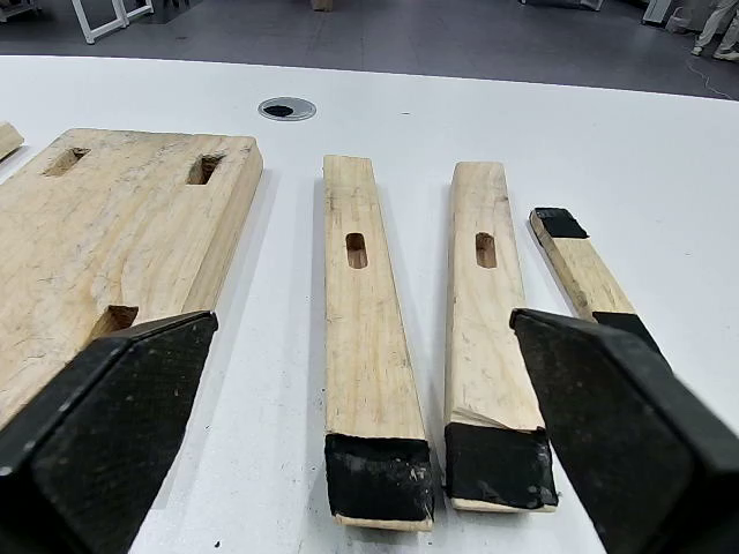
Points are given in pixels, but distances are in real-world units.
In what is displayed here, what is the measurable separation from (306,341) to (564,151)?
31.3cm

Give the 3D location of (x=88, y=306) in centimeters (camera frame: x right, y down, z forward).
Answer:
(-11.9, 0.3, 15.0)

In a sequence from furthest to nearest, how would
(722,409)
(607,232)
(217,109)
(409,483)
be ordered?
(217,109) → (607,232) → (722,409) → (409,483)

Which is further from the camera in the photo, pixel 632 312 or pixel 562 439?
pixel 632 312

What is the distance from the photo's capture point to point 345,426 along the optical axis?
12.7 centimetres

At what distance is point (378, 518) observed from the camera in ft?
0.36

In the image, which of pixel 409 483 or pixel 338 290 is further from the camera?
pixel 338 290

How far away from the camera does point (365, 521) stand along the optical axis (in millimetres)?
110

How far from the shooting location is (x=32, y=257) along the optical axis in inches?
6.52

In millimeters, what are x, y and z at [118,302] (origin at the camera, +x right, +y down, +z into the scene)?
(-107, 2, 152)

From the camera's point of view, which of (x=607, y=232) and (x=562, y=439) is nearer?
(x=562, y=439)

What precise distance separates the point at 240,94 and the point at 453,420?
1.306 feet

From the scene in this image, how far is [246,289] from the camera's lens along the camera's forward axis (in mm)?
196

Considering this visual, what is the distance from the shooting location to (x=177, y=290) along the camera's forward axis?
0.522 feet

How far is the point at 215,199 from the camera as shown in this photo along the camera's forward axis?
206 millimetres

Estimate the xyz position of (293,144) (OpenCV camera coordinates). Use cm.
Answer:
(-6.4, -13.6, 31.1)

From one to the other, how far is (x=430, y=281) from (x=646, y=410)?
16.0 centimetres

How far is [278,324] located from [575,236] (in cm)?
19.8

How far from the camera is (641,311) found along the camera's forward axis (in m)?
0.20

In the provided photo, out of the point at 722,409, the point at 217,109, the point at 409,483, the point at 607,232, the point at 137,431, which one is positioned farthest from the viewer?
the point at 217,109

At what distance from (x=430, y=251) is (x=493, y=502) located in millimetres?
148

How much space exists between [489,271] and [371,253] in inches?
2.58

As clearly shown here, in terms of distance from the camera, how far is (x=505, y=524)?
0.13 m
